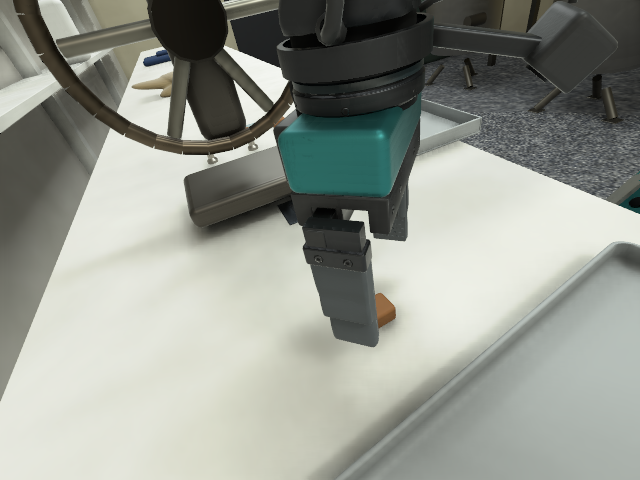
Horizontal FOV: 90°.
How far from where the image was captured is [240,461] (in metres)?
0.206

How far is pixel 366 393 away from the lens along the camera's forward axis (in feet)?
0.740

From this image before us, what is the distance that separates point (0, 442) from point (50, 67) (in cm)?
31.9

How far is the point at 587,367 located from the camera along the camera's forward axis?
0.686ft

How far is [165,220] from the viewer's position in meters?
0.464

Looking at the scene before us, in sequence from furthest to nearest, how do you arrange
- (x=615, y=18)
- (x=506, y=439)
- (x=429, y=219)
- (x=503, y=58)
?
1. (x=503, y=58)
2. (x=615, y=18)
3. (x=429, y=219)
4. (x=506, y=439)

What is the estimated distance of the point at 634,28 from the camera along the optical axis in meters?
1.814

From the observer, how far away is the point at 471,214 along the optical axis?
35.6 centimetres

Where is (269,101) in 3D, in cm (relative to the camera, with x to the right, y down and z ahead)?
(-6.1, -16.9, 39.0)

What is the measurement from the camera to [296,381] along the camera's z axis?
0.791 feet

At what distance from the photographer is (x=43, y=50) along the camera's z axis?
288mm

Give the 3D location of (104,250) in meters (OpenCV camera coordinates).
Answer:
(-0.289, 0.014, 0.430)

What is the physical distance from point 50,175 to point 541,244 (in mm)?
1582

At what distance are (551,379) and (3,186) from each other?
1339 millimetres

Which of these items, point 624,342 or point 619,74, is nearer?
point 624,342

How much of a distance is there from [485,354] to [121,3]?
6.030m

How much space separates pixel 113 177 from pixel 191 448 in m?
0.587

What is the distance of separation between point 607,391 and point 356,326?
0.525ft

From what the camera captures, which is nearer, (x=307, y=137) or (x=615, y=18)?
(x=307, y=137)

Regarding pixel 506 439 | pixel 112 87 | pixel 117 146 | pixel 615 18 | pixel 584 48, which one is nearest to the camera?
pixel 584 48

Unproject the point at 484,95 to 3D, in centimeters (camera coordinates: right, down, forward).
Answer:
(152.5, -134.0, 297.1)

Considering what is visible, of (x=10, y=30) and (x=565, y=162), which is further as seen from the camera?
(x=565, y=162)

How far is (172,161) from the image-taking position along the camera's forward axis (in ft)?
2.114
